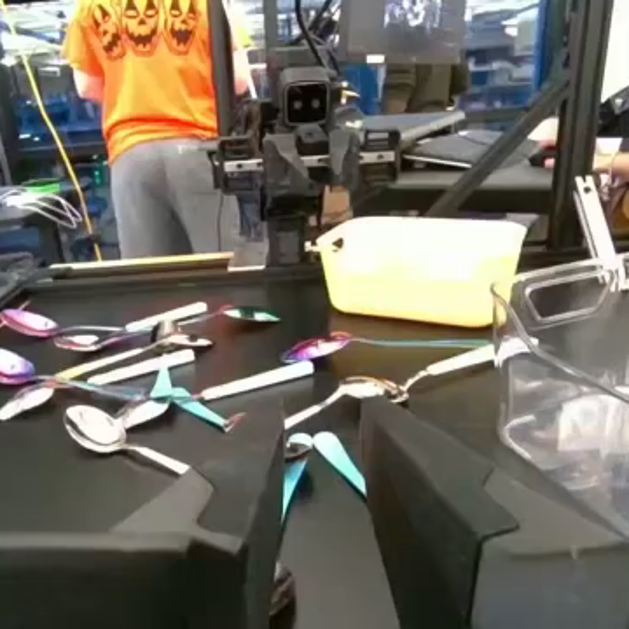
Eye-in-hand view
In order to align with the silver spoon at (96, 430), should the arm translate left or right?
a) right
b) left
b) left
On the wrist camera, does the arm need to shift up or down to be pointed dead at the silver spoon at (96, 430)?
a) down
b) up
a) down
how far in front of the tool tip is the silver spoon at (96, 430), along the approach
a) 16.0cm
b) 26.3cm
b) 26.3cm
